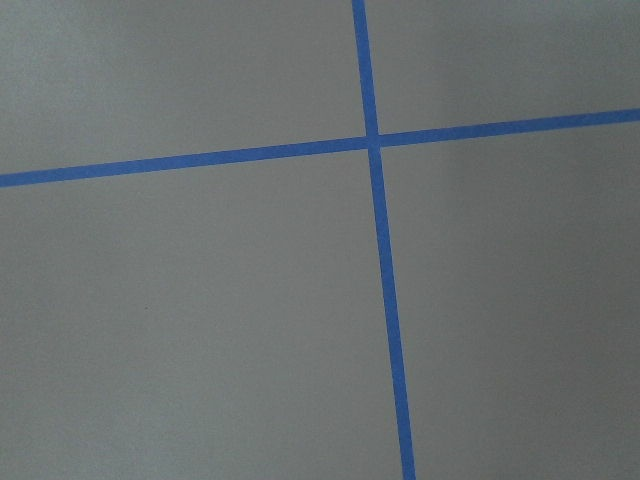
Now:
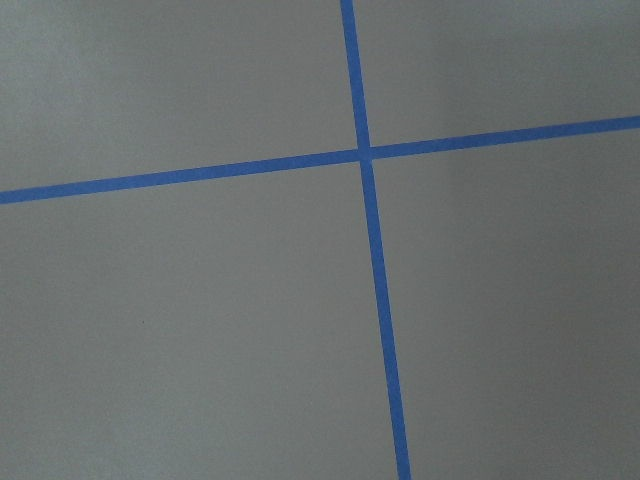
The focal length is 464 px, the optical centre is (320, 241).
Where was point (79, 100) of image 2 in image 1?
[83, 82]
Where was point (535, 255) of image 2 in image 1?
[541, 246]
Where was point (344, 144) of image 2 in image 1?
[352, 131]
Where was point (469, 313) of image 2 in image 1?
[475, 303]
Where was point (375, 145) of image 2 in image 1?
[383, 133]
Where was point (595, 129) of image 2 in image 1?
[603, 120]
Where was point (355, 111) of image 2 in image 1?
[363, 98]
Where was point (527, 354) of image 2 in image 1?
[532, 345]
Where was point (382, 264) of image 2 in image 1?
[388, 253]
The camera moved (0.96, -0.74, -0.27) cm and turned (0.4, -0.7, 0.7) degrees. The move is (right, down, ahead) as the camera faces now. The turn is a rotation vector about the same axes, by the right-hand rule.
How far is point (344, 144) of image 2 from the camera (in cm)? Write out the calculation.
Match in image 1: (352, 131)
Lens distortion: small
Without the rotation = (352, 131) rotated by (-0.4, 0.7, -0.7) degrees = (356, 134)
Parallax in x = 356 − 344 = 12 px
Pixels from centre = 356 − 320 = 36 px
Depth = (focal length × move right − pixels from centre × move ahead) ÷ parallax = (464 × 0.96 − 36 × (-0.27)) ÷ 12 = (445.44 − (-9.72)) ÷ 12 = 455.16 ÷ 12 = 37.9 cm
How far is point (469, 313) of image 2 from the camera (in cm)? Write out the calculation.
Match in image 1: (475, 303)
Lens distortion: small
Without the rotation = (475, 303) rotated by (-0.4, 0.7, -0.7) degrees = (482, 305)
Parallax in x = 482 − 469 = 13 px
Pixels from centre = 482 − 320 = 162 px
Depth = (focal length × move right − pixels from centre × move ahead) ÷ parallax = (464 × 0.96 − 162 × (-0.27)) ÷ 13 = (445.44 − (-43.74)) ÷ 13 = 489.18 ÷ 13 = 37.6 cm
